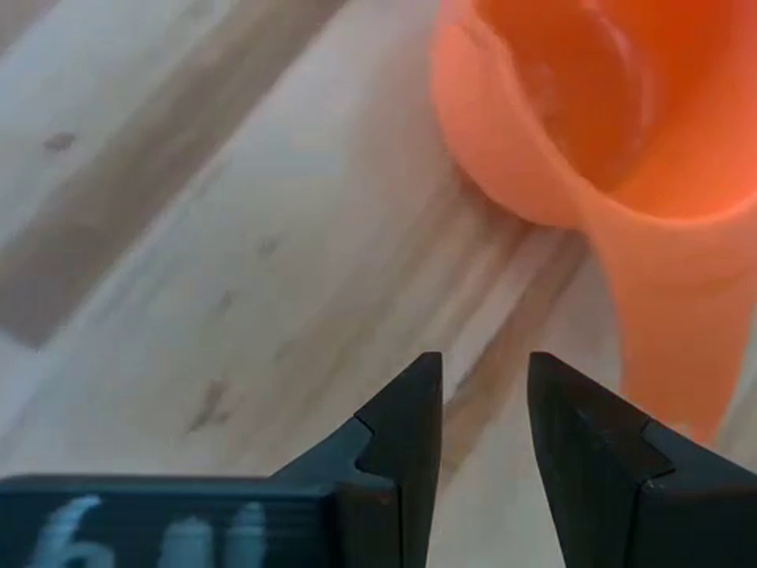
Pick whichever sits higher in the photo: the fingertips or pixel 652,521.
In the photo, the fingertips appear higher than pixel 652,521.
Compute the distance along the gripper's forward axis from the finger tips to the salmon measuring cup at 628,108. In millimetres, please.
72 mm more.
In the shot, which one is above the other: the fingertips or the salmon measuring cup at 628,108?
The salmon measuring cup at 628,108 appears above the fingertips in the shot.
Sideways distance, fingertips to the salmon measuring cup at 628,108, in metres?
Estimate: 0.047 m to the right.
